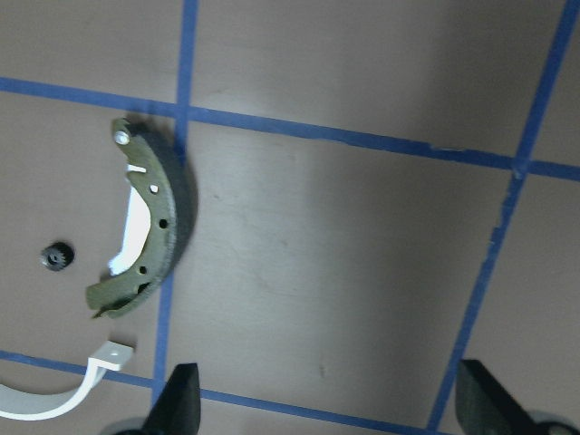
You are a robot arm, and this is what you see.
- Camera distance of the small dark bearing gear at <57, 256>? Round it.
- 0.34 meters
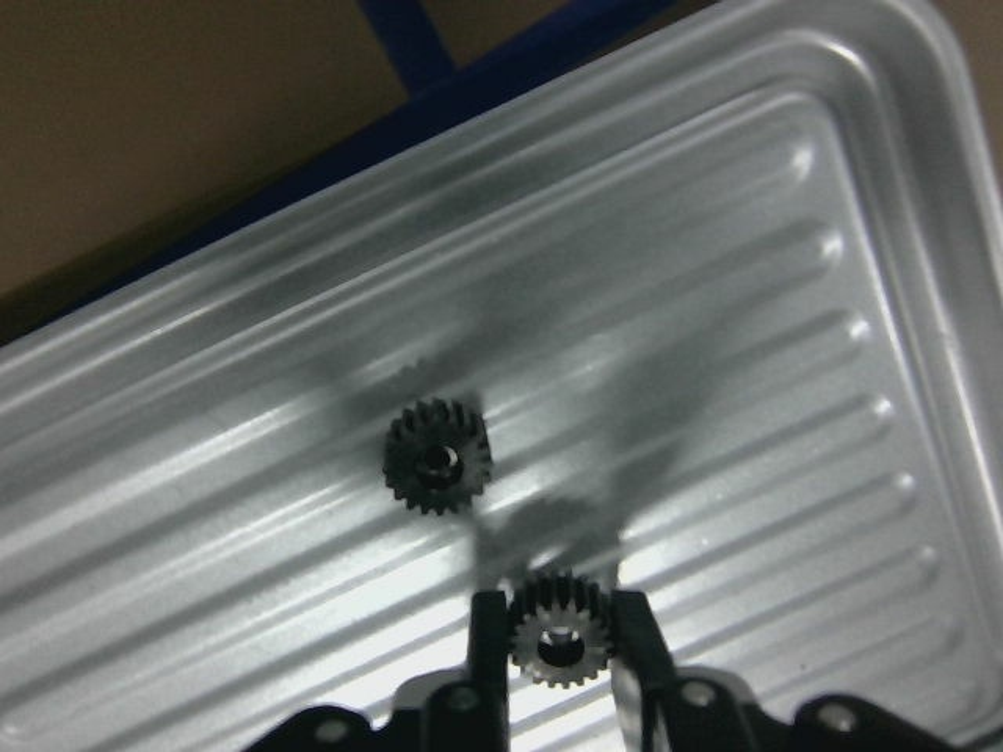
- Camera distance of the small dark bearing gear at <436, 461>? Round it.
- 0.14 meters
